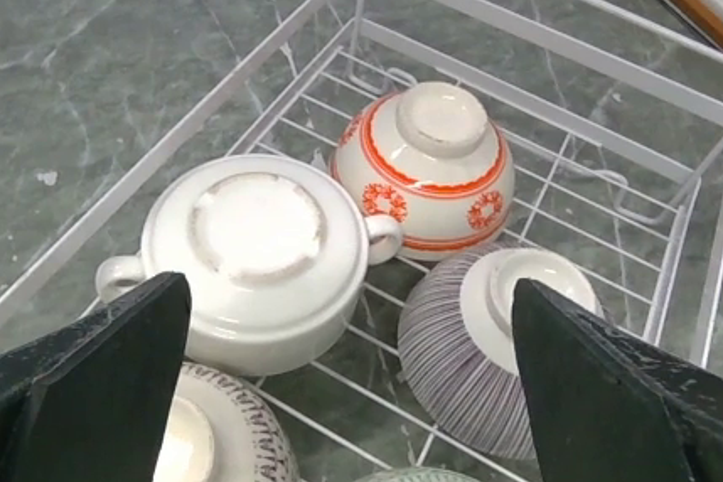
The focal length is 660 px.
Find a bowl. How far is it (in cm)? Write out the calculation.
Position in the image: (455, 344)
Edges: (446, 431), (529, 248)
Span in pixels = √((529 - 446)² + (431 - 248)²) = 201 px
Real span ≈ 9.5 cm
Distance = focal length × real span / span in pixels = 660 × 9.5 / 201 = 31.2 cm
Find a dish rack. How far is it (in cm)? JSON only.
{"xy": [599, 218], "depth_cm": 46.5}
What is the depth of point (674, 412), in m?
0.079
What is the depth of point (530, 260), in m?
0.311
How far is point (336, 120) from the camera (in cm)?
49.1
